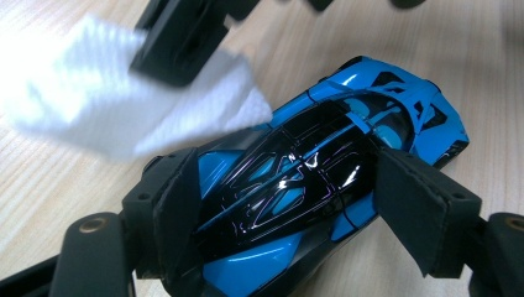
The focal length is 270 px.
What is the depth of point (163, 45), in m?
0.10
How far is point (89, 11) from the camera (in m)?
0.20
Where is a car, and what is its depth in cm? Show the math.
Pixel: (288, 171)
Endpoints: (252, 127), (346, 242)
Size in the image = √((346 - 252)² + (242 - 127)²) = 149 px
Physical size ≈ 5.2 cm
Depth = focal length × physical size / size in the image = 270 × 5.2 / 149 = 9.4 cm
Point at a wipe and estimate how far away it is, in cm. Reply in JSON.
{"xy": [79, 100], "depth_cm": 9.7}
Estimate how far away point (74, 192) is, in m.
0.13
